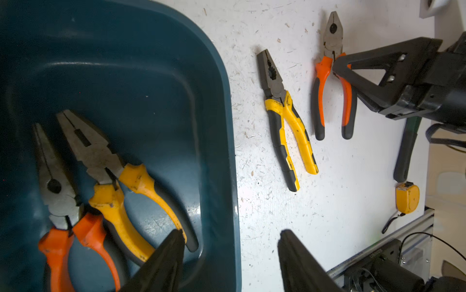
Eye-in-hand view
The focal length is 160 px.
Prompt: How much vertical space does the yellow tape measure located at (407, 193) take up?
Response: I'd say 21 mm.

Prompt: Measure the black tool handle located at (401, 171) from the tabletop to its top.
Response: It stands 17 mm high.

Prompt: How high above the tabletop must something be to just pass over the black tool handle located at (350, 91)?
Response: Its top is 41 mm up.

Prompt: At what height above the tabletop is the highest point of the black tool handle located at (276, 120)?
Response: Its top is 16 mm up.

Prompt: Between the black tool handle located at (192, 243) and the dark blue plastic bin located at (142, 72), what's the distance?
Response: I get 166 mm.

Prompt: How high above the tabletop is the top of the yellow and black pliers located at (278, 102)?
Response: Its top is 18 mm up.

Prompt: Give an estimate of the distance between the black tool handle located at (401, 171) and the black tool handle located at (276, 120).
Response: Roughly 346 mm in a straight line.

